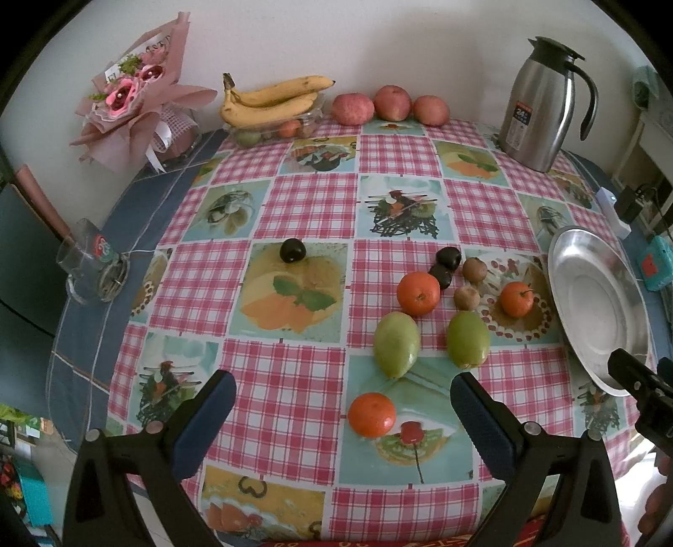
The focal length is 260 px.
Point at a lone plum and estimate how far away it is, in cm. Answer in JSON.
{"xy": [293, 250], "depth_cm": 26.3}
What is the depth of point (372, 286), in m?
0.26
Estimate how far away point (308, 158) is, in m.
0.37
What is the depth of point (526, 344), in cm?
21.4
